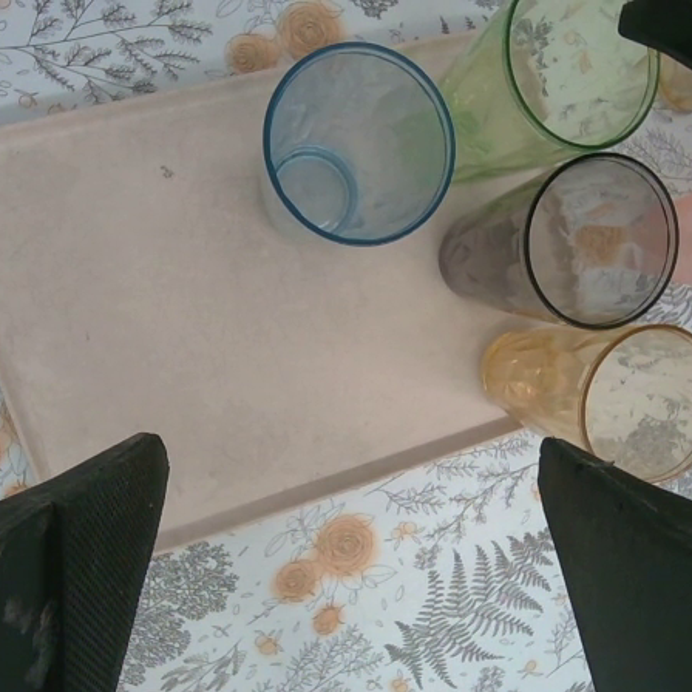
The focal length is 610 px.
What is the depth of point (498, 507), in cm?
45.0
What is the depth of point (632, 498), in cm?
9.9
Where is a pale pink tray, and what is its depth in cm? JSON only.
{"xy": [297, 374], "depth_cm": 40.1}
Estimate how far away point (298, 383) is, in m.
0.40
